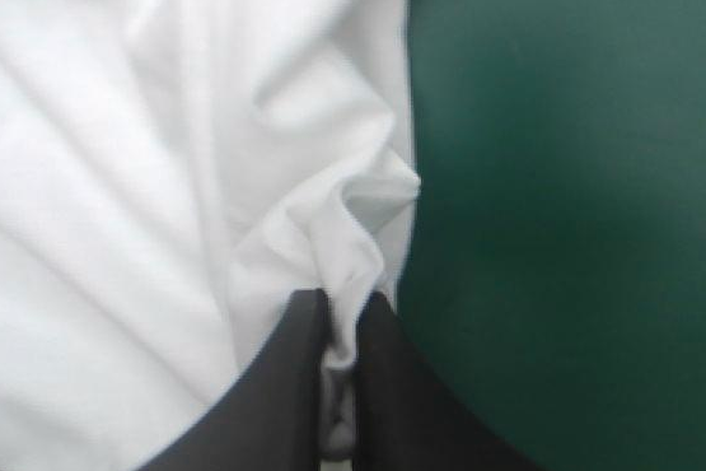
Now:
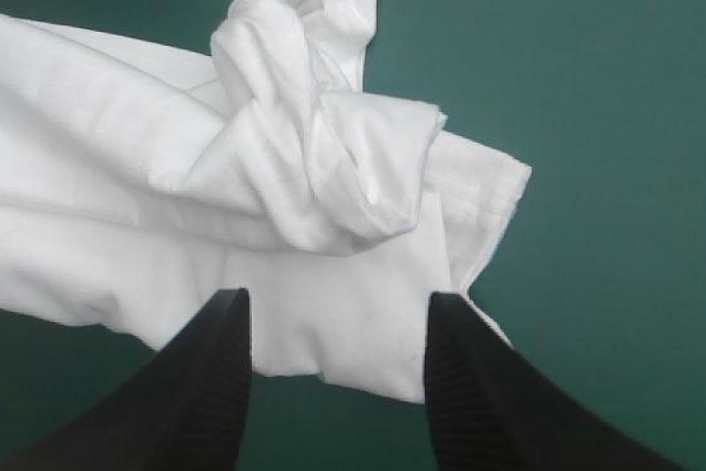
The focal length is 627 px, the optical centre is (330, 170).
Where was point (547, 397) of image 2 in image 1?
on the gripper
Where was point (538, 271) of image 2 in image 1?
out of view
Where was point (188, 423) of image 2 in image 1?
on the gripper
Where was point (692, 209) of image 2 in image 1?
out of view
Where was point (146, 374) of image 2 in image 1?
on the gripper
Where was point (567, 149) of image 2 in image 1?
out of view
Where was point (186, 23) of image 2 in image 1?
out of view
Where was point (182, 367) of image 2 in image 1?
on the gripper
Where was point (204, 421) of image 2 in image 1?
on the gripper
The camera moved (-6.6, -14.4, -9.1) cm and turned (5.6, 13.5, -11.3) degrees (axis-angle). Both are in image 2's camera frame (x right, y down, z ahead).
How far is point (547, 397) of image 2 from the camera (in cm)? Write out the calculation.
Same point in image 1: it moves with the camera, so can't triangulate
Depth by eye ≈ 8.2 cm
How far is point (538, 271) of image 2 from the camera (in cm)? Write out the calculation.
Same point in image 1: out of view, so can't triangulate
Depth by eye ≈ 26.1 cm
